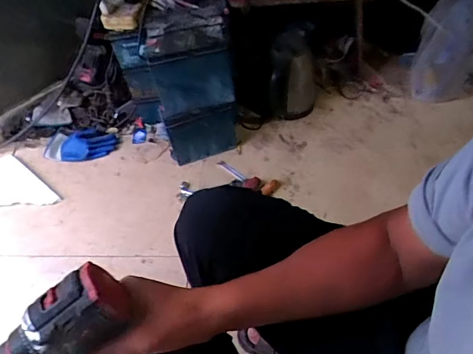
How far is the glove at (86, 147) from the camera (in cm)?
118.6
